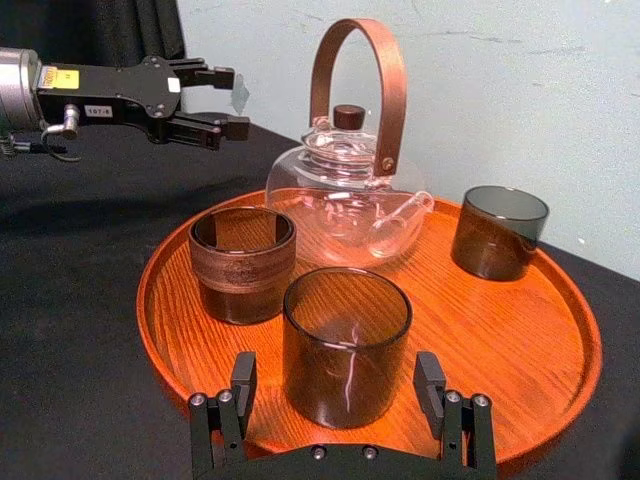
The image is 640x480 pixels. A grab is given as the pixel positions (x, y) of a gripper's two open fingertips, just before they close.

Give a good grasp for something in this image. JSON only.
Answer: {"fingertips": [[264, 335], [423, 351]]}

